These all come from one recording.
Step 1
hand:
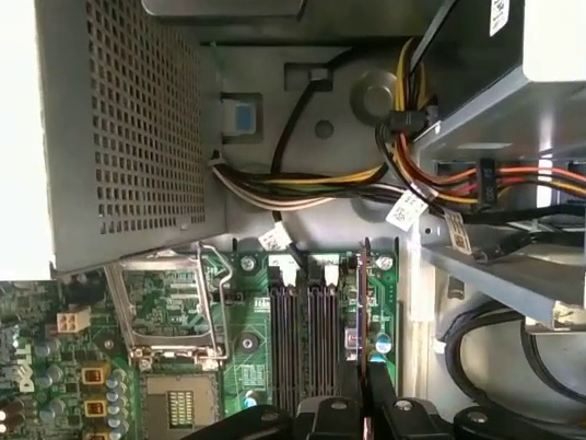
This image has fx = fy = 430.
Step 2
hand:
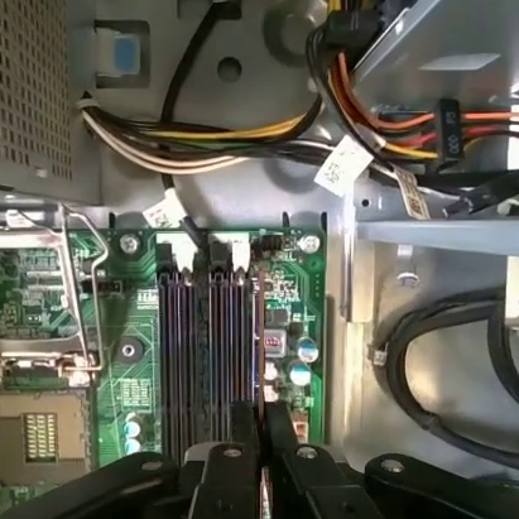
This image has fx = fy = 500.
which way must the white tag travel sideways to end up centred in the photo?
left

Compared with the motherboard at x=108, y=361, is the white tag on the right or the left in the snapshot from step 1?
right

